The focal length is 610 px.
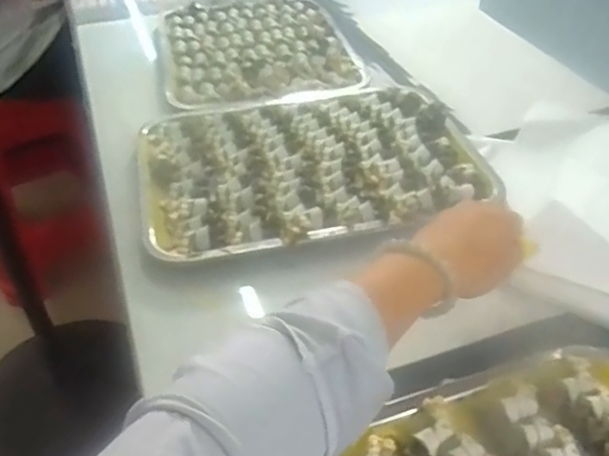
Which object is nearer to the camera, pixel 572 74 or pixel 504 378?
pixel 504 378

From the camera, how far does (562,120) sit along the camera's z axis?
72.8cm

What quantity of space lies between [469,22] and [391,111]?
0.39 meters

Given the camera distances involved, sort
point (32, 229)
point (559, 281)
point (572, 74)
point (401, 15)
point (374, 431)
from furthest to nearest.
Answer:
1. point (32, 229)
2. point (401, 15)
3. point (572, 74)
4. point (559, 281)
5. point (374, 431)

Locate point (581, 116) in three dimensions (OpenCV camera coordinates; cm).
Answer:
(33.5, -13.5, 73.2)

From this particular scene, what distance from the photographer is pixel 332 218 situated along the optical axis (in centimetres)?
58.1

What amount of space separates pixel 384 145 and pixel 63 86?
927mm

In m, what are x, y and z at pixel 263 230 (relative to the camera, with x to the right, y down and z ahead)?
(-0.038, 0.002, 0.569)

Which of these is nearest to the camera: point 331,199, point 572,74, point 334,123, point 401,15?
point 331,199

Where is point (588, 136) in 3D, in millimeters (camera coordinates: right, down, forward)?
(328, -106, 699)

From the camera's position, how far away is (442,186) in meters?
0.59

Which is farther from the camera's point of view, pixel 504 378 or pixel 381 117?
pixel 381 117

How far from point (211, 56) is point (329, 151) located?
296 mm

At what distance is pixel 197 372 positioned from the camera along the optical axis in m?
0.28

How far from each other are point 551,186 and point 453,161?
0.340 feet

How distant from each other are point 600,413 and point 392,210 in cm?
25.1

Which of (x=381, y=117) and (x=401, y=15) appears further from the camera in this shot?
(x=401, y=15)

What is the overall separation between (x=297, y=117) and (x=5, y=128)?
2.774 ft

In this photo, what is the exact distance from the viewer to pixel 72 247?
149.5 cm

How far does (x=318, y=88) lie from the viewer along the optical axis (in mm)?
793

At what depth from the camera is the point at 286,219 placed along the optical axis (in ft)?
1.88

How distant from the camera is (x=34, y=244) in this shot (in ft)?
4.75

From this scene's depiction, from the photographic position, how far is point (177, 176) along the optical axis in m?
0.64
